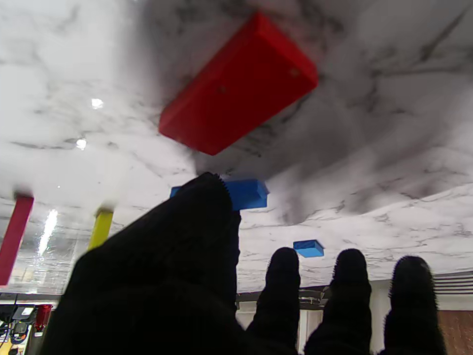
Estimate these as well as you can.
sensor-to-red domino distance: 6 centimeters
required jaw opening for the red domino: 2 centimeters
